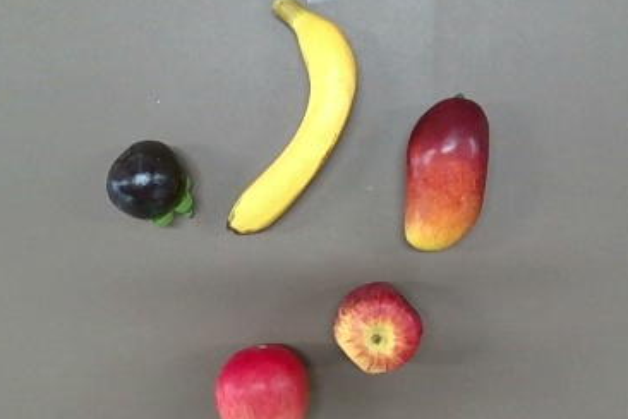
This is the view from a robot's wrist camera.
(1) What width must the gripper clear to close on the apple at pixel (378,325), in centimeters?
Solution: 6.3 centimetres
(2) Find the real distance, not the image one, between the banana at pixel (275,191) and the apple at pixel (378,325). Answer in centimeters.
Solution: 13.1 centimetres
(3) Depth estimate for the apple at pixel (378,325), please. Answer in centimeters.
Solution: 50.5 centimetres
